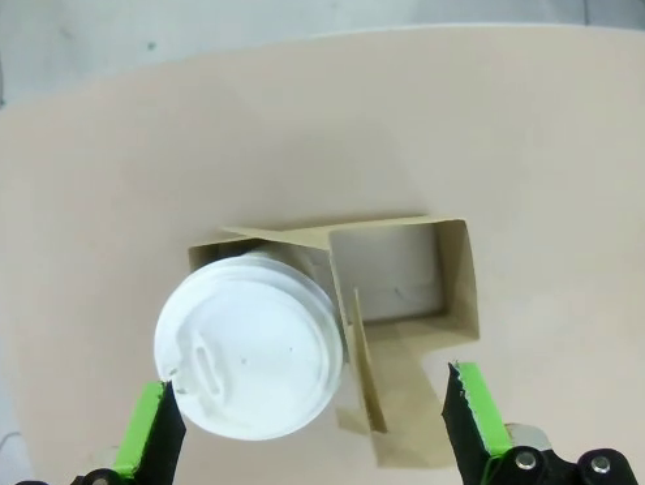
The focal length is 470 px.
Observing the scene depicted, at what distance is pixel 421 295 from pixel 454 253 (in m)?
0.047

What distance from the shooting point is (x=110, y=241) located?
38.2cm

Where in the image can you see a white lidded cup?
(249, 348)

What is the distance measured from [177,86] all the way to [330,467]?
36.1 cm

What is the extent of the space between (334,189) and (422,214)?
0.076 m

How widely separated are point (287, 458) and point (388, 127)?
30.1 cm

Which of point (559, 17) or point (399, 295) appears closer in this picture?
point (399, 295)

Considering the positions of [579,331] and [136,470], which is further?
[579,331]

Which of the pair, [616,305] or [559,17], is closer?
[616,305]

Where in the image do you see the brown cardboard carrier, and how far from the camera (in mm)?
(460, 267), 361 mm

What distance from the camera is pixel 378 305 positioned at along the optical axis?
0.387 metres

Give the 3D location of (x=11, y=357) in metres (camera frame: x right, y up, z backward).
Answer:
(-0.307, -0.112, -0.385)

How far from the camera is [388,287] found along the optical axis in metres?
0.387

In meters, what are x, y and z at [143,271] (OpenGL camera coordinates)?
(-0.152, -0.024, -0.384)

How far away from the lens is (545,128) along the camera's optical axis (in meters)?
0.385

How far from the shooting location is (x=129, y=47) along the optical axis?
3.944 feet

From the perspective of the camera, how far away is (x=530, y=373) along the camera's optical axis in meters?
0.391

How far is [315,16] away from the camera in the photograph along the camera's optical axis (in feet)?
3.894

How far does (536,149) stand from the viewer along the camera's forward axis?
0.385 metres
